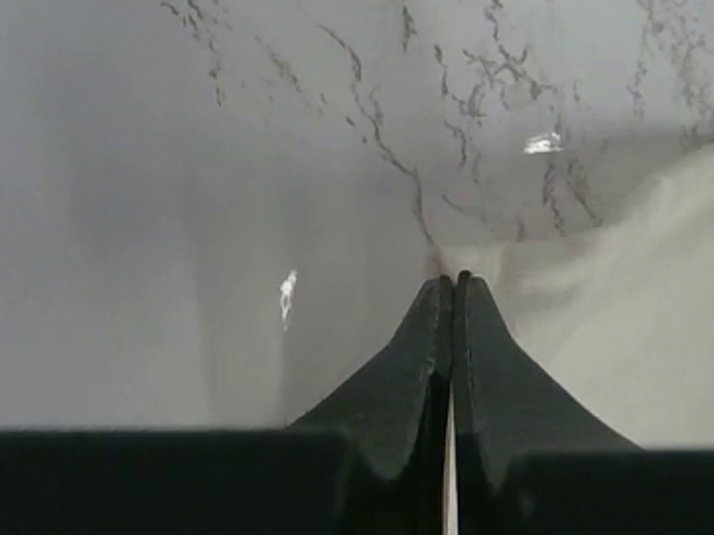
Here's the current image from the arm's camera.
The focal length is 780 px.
The distance between the camera and the surface at (56, 188) comes out to 0.16 m.
The distance between the camera and the surface at (174, 267) comes out to 0.17 m.
Seen from the camera, the surface at (430, 131) lies at a depth of 0.19 m.
From where the picture was taken, the surface at (249, 334) is about 0.18 m away.
Taking depth into account, the surface at (430, 131) and the surface at (523, 295) are 0.05 m apart.
When the surface at (239, 486) and the surface at (523, 295) are compared by camera distance, the farther is the surface at (523, 295).
